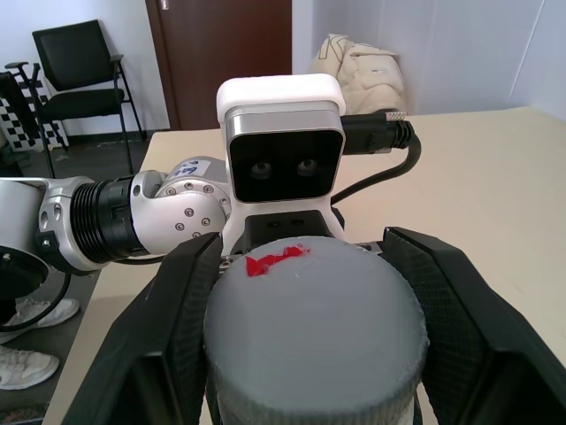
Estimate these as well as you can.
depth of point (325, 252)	9 cm
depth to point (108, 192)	23 cm
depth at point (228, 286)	8 cm
